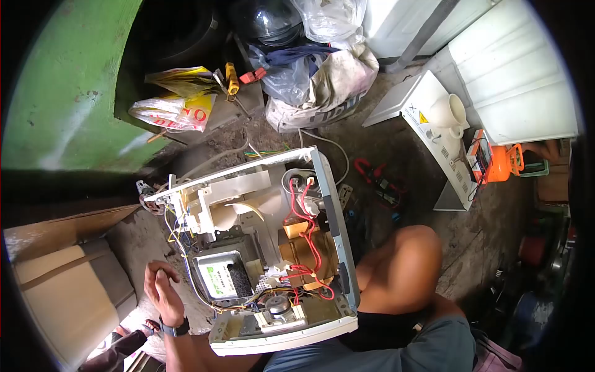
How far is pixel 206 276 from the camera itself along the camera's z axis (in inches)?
8.16

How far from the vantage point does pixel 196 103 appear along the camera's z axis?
35.4 centimetres

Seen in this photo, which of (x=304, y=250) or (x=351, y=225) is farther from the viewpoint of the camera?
(x=351, y=225)

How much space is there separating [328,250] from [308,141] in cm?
50.5

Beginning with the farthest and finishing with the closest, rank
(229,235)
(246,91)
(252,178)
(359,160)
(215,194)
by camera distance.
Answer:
(359,160), (246,91), (229,235), (252,178), (215,194)

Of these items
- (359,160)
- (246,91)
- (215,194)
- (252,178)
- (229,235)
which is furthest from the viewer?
(359,160)

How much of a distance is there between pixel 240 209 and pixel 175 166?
650 millimetres

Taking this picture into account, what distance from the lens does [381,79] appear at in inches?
27.06

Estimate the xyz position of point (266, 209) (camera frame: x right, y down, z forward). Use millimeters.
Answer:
(-40, 40, 289)

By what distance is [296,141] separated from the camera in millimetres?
669

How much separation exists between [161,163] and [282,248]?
64.4 centimetres

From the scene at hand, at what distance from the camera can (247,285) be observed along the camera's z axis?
206 mm

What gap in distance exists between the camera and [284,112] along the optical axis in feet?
1.692

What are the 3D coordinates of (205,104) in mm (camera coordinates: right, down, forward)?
(-195, -177, 373)

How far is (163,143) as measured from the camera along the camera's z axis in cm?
48.0

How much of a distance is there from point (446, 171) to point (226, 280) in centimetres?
64.4

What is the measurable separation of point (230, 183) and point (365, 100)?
2.244 feet

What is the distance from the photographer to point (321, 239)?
0.235 metres

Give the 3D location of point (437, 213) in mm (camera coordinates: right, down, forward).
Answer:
(694, 145, 712)

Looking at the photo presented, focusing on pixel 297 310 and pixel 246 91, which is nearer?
pixel 297 310

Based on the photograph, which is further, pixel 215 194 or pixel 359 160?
pixel 359 160

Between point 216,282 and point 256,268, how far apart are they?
57mm

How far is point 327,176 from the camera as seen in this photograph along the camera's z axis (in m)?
0.222
